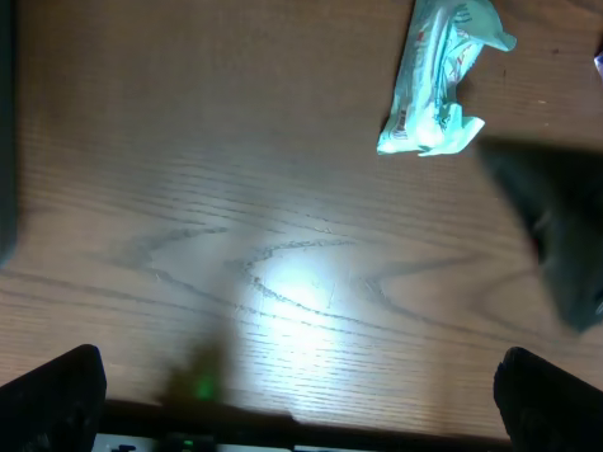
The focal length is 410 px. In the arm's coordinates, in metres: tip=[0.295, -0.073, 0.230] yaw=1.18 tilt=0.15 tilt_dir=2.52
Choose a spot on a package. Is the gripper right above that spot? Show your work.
Package: pixel (456, 26)
Where the gripper would land: (287, 173)
Error right in the image ≈ 0.101 m
Error up in the image ≈ 0.100 m
Image right, in the arm's axes = (cos(yaw), sin(yaw)) = (cos(1.18), sin(1.18)) = (0.381, 0.925)
Image up, in the arm's axes = (-sin(yaw), cos(yaw)) = (-0.925, 0.381)
Move = error right * image right + error up * image up = 0.101 * (0.381, 0.925) + 0.100 * (-0.925, 0.381) = (-0.054, 0.132) m
Target = tip + move = (0.295, -0.073) + (-0.054, 0.132) = (0.241, 0.059) m
Distance to move = sqrt((-0.054)^2 + 0.132^2) = 0.143 m
Lined up (within 0.02 m)? 0.143 >= 0.02, so no
